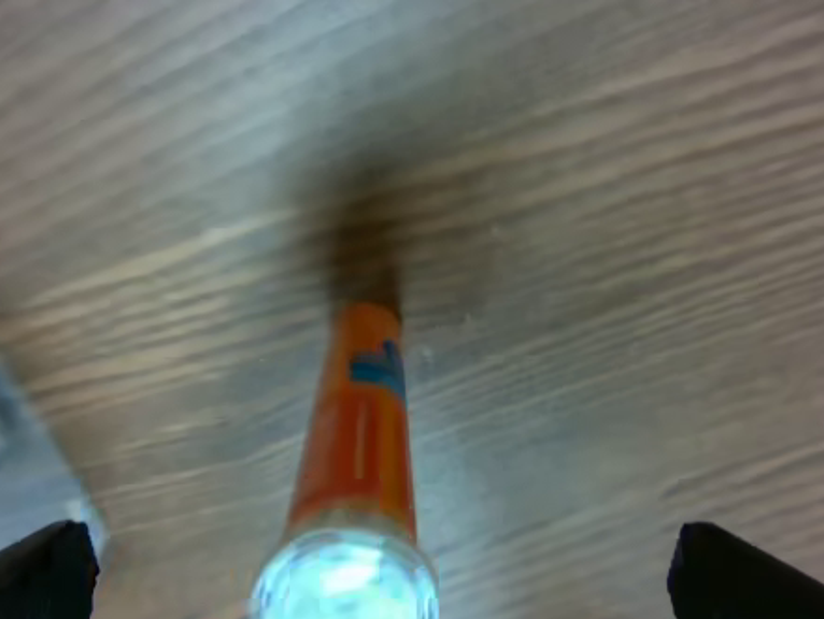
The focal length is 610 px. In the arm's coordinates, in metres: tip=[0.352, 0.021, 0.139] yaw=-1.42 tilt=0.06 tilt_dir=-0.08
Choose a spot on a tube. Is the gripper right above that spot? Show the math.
Tube: at (365, 440)
Where the gripper would land: (370, 288)
Gap right in the picture ≈ -0.001 m
Gap up in the picture ≈ -0.007 m
Picture right, in the arm's axes = (cos(yaw), sin(yaw)) = (cos(-1.42), sin(-1.42)) = (0.150, -0.989)
Picture up, in the arm's axes = (-sin(yaw), cos(yaw)) = (0.989, 0.150)
Move = gap right × picture right + gap up × picture up = -0.001 × (0.150, -0.989) + (-0.007) × (0.989, 0.150) = (-0.007, 0.000) m
New position = tip + move = (0.352, 0.021) + (-0.007, 0.000) = (0.345, 0.021) m
Distance to move = √((-0.007)² + 0.000²) = 0.007 m
Lined up (within 0.02 m)? 0.007 < 0.02, so yes
